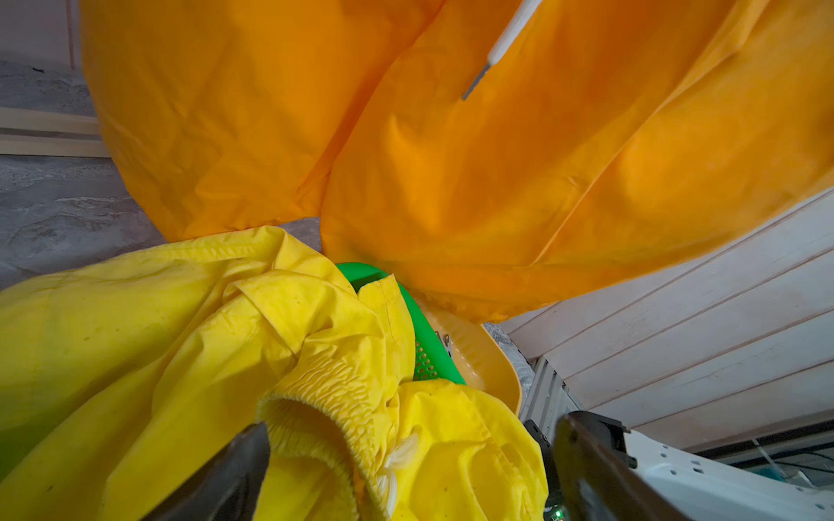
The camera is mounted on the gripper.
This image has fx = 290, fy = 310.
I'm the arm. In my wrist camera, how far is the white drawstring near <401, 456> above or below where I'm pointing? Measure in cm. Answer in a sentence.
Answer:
That's 14.9 cm down, gripper frame.
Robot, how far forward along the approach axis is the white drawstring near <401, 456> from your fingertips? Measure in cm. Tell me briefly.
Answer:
The white drawstring near <401, 456>: 8.4 cm.
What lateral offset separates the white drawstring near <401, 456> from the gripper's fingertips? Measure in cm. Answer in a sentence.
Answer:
My estimate is 0.7 cm to the left.
